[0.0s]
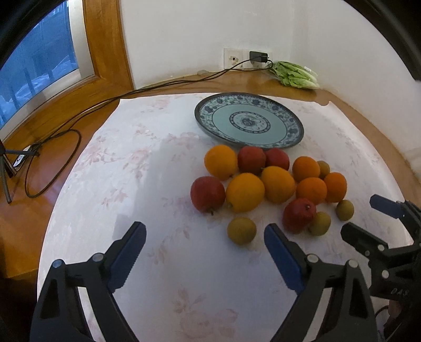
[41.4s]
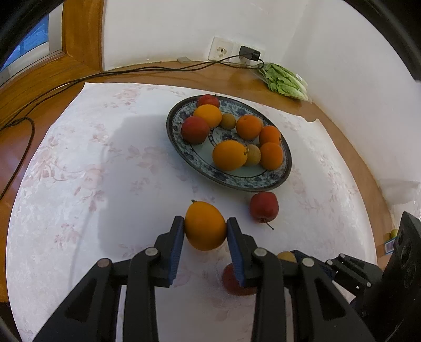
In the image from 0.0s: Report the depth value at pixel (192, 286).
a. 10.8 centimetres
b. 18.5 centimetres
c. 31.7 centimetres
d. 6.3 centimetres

a. 10.8 centimetres

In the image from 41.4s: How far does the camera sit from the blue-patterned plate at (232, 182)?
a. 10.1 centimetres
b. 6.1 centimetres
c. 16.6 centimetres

c. 16.6 centimetres

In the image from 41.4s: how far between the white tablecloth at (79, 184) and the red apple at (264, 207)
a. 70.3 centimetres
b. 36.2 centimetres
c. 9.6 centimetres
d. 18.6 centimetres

d. 18.6 centimetres

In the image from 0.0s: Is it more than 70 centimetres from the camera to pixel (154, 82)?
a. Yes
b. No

b. No

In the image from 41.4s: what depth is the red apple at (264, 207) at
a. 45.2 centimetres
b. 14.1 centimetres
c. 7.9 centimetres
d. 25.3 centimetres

b. 14.1 centimetres

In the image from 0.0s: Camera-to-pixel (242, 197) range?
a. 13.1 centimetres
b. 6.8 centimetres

a. 13.1 centimetres

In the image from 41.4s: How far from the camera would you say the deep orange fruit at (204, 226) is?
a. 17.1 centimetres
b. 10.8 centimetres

b. 10.8 centimetres

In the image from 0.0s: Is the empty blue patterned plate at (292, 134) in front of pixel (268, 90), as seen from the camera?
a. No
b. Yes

b. Yes

